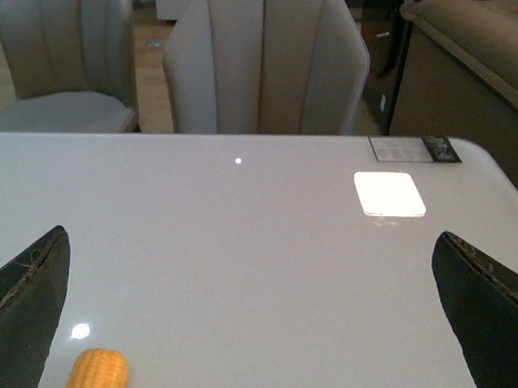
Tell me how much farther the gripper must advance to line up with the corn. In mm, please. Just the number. 143
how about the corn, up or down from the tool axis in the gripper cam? down
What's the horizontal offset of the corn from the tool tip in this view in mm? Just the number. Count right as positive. -107
